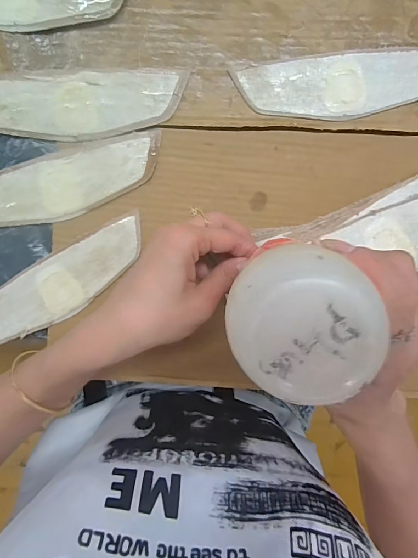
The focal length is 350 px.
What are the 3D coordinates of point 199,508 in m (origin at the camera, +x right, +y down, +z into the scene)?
(-0.006, 0.136, 0.224)

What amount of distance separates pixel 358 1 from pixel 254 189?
16.8 centimetres

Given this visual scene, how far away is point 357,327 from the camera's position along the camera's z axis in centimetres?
14.0

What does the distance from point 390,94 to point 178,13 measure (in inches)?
7.17

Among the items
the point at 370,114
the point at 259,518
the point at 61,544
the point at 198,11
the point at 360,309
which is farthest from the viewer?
the point at 370,114

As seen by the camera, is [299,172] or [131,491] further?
[299,172]

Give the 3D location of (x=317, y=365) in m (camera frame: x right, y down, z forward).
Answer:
(0.043, 0.034, 0.147)

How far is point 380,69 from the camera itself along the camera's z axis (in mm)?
277

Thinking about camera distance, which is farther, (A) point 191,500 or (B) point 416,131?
(B) point 416,131

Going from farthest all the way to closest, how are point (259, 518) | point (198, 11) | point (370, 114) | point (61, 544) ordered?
point (370, 114)
point (198, 11)
point (259, 518)
point (61, 544)

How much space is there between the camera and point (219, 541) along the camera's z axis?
0.211 metres

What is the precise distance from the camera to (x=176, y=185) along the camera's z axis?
0.290 m

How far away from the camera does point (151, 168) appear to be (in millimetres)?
283

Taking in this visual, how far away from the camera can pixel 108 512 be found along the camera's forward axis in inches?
8.23

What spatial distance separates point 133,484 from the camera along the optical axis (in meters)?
0.225

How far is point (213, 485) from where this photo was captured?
235mm

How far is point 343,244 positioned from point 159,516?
7.26 inches

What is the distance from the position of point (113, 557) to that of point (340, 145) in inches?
12.75

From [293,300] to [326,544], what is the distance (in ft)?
0.514

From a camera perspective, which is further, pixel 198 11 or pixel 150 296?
pixel 198 11

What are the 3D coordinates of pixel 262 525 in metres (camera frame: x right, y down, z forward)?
(0.030, 0.140, 0.217)

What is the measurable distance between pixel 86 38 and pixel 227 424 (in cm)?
32.0

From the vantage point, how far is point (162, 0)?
254mm
